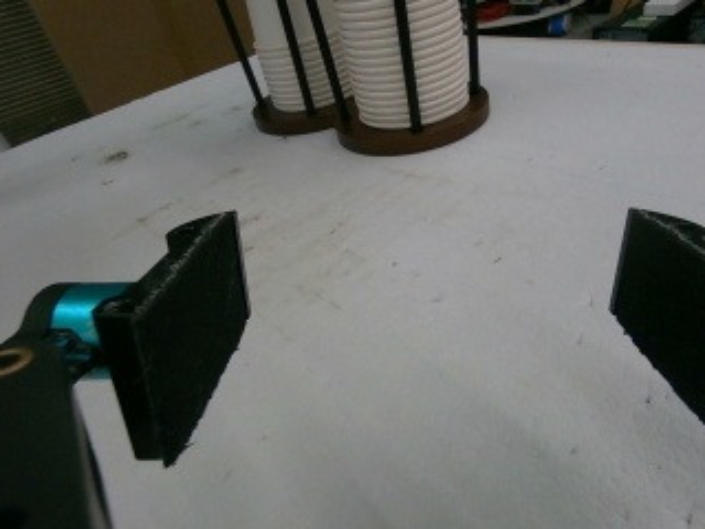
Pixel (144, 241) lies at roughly 11 in from the camera.
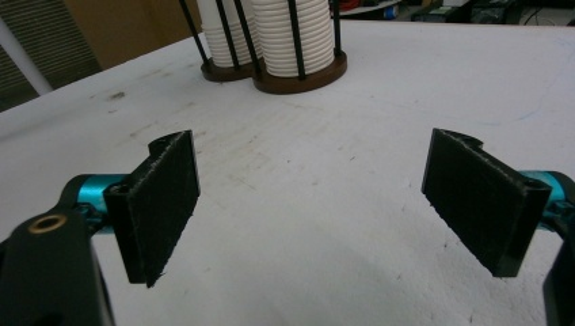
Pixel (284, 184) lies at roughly 8 in from the camera.
